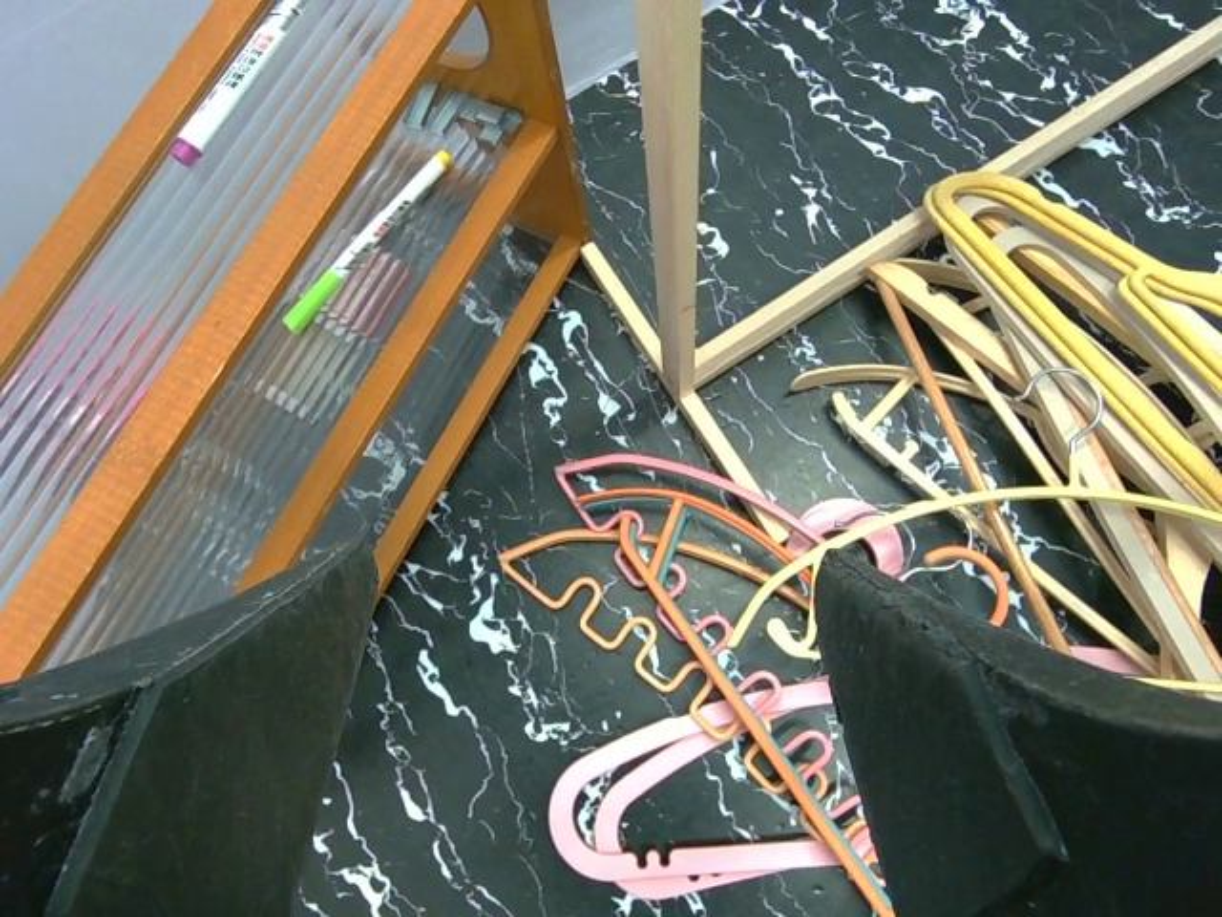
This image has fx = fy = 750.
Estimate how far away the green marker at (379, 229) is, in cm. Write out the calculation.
True size: about 14.1 cm
Endpoints: (288, 329), (448, 154)
Size in the image = sqrt((448 - 288)^2 + (329 - 154)^2) = 237 px
Depth = focal length * true size / size in the image = 750 * 14.1 / 237 = 44.6 cm
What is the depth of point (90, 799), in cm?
6.8
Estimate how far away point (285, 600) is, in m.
0.109
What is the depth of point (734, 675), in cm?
51.9
